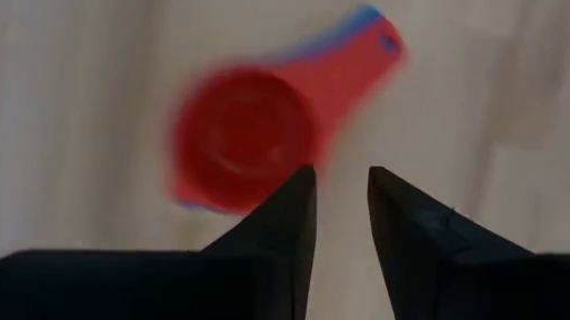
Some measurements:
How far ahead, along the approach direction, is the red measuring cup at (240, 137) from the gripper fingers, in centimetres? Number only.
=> 12.2
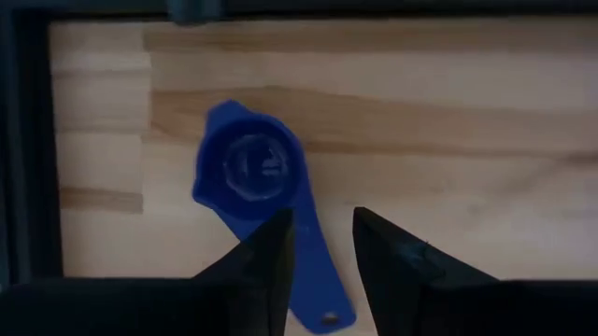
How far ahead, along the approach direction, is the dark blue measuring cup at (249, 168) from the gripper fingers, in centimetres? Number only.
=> 5.4
